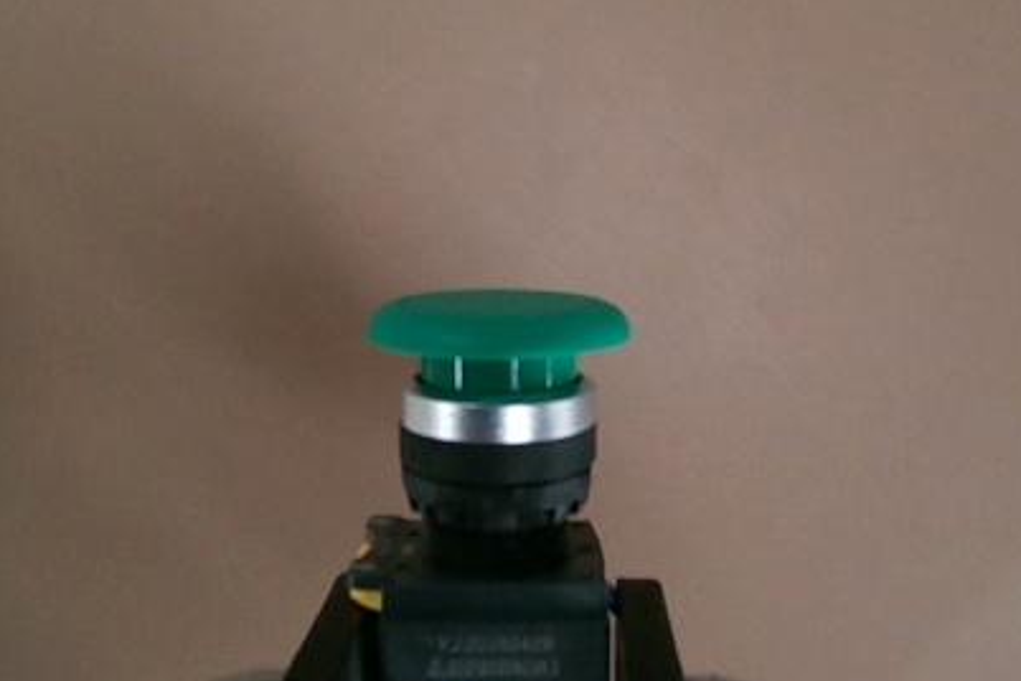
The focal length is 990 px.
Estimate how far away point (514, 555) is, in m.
0.140
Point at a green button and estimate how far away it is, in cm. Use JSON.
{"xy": [493, 344], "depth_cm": 13.7}
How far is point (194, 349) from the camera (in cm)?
40.4
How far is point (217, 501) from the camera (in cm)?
41.0
